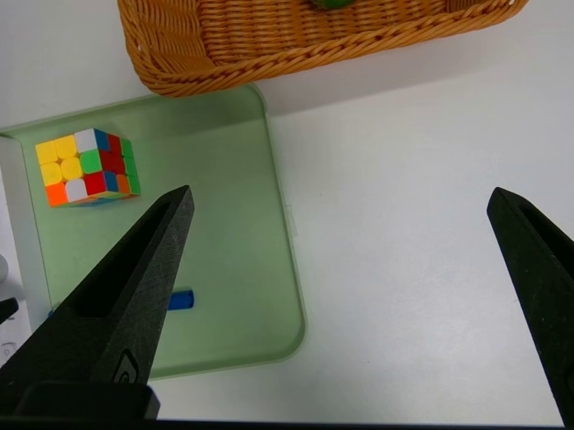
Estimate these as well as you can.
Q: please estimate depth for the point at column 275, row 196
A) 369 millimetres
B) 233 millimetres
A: A
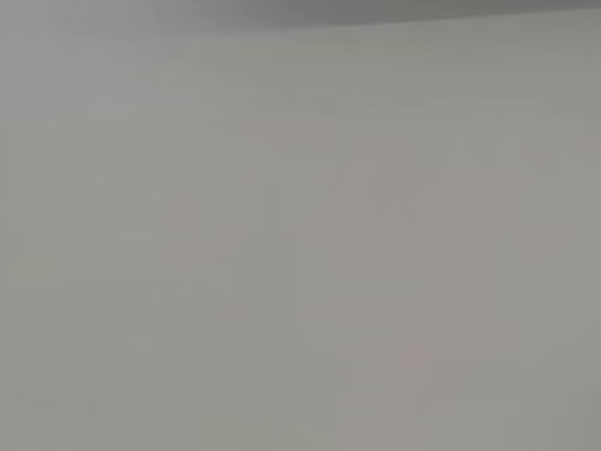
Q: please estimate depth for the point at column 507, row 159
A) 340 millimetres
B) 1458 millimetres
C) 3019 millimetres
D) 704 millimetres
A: A
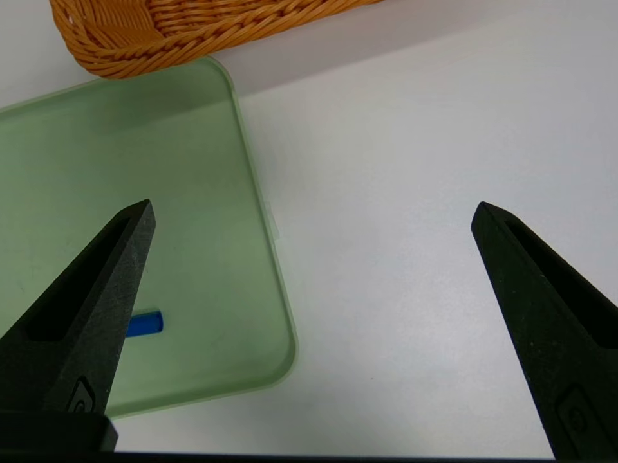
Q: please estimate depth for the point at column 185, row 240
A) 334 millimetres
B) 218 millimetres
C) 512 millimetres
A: A
